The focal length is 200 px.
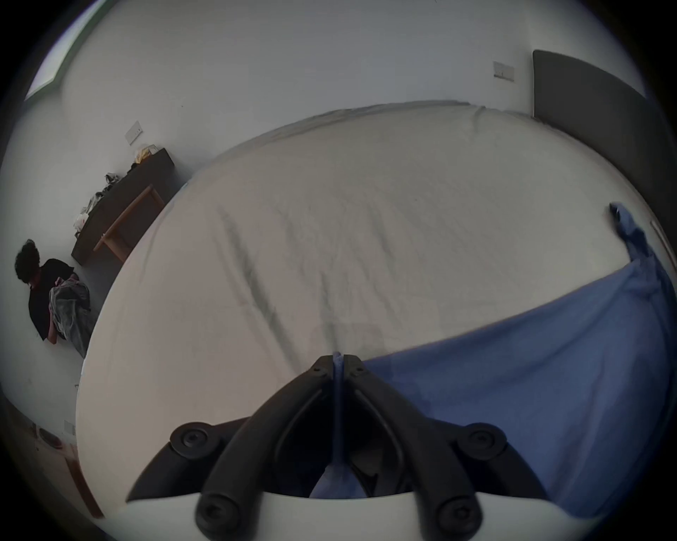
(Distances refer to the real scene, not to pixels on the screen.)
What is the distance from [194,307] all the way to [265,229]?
0.134 metres

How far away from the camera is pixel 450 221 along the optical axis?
186 mm

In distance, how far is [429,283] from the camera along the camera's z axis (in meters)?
0.152

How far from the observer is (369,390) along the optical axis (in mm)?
74

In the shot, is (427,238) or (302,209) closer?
(427,238)

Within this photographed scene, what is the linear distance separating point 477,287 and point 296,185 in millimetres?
292

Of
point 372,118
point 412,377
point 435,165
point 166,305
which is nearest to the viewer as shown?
point 412,377

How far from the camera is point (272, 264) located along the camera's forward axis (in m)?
0.204

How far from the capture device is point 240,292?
0.190 metres

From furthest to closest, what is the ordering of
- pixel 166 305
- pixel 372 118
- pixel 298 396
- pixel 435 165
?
1. pixel 372 118
2. pixel 435 165
3. pixel 166 305
4. pixel 298 396

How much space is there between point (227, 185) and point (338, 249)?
1.336 feet

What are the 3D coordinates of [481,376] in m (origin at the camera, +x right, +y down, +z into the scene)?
(0.094, 0.069, 0.098)

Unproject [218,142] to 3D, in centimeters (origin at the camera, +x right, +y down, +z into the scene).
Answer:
(-66.1, -71.1, 82.4)

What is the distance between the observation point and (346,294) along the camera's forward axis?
0.163 meters

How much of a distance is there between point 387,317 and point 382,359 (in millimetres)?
32

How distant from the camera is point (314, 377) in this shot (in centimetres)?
8.5

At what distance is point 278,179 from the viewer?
344 millimetres

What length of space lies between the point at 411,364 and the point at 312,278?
11.1 cm

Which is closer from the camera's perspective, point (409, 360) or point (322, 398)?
point (322, 398)

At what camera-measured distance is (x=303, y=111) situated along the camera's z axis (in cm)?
76.8

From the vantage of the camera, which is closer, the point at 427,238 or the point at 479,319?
the point at 479,319

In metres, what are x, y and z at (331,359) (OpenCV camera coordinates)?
(-0.004, 0.048, 0.103)

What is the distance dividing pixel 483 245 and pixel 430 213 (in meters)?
0.068
